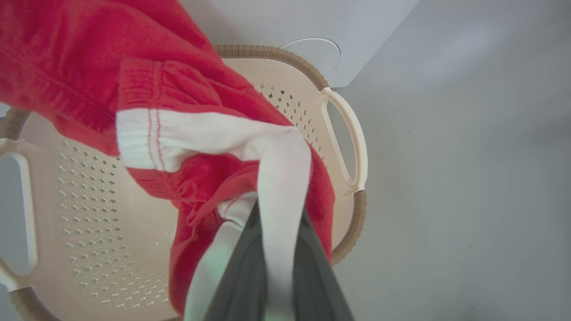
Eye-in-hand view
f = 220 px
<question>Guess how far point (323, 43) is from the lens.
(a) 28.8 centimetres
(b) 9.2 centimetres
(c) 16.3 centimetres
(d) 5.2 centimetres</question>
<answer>a</answer>
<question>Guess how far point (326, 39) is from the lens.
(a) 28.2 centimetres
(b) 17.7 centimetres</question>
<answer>a</answer>
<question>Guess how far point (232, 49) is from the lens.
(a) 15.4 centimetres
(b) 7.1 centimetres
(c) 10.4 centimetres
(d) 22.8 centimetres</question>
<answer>d</answer>
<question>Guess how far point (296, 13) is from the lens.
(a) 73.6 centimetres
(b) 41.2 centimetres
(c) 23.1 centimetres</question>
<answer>c</answer>
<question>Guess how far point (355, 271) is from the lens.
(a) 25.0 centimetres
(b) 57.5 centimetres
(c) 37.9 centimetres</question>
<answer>c</answer>
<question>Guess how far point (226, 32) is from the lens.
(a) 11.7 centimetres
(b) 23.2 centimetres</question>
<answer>b</answer>
